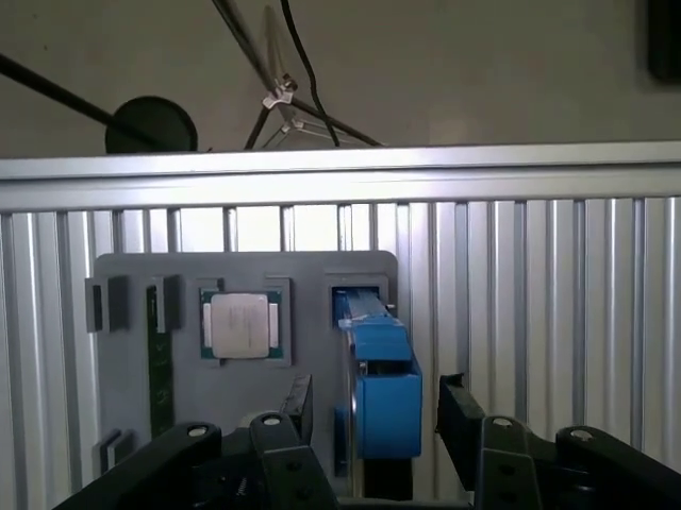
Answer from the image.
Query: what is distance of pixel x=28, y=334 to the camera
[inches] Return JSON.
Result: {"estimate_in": 11.5}
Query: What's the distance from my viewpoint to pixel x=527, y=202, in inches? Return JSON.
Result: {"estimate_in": 11.4}
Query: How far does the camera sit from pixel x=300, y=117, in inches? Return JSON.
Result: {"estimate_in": 37.2}
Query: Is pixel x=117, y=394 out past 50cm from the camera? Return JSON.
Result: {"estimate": false}
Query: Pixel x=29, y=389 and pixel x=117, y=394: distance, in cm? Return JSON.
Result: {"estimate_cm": 6.6}
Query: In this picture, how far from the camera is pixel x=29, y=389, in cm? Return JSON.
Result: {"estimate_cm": 29.2}
